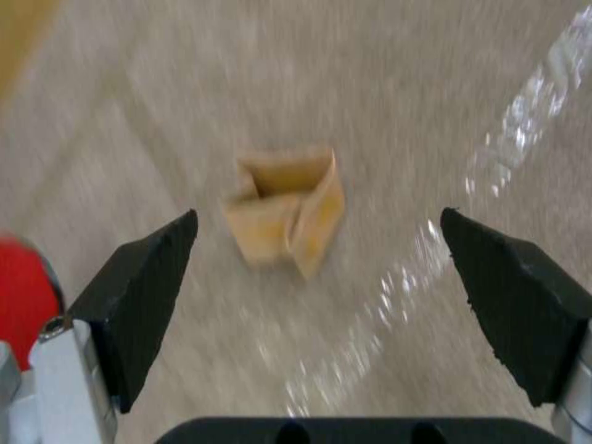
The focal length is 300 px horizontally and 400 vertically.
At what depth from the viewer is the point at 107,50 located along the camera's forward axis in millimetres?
645

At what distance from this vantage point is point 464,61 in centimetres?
38.6

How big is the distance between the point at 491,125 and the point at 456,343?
0.656ft

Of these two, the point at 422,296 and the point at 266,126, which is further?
the point at 266,126

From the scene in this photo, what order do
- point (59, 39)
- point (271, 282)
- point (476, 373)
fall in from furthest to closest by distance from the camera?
point (59, 39)
point (271, 282)
point (476, 373)

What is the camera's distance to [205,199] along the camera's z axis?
0.493 meters

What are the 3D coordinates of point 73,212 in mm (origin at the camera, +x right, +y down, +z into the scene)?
(-444, -13, 601)

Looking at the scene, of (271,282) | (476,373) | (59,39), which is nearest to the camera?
(476,373)

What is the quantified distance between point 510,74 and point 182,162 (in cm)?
48.7

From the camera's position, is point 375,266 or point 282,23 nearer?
point 375,266

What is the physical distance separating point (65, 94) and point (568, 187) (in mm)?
900

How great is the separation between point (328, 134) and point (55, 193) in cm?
58.6

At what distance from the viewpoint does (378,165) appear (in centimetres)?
40.3

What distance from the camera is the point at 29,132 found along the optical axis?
69.6cm

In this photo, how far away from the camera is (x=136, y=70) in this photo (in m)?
0.601

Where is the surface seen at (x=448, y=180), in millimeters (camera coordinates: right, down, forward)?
(188, -37, 371)

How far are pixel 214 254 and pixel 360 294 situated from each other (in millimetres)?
227

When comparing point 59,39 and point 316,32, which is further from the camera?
point 59,39

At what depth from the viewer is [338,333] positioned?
1.272 feet

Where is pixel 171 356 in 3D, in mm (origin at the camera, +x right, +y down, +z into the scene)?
(-193, 157, 468)

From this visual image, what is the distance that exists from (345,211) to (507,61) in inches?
9.43

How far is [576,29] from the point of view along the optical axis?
0.349 meters

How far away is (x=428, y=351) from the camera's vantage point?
0.349 m
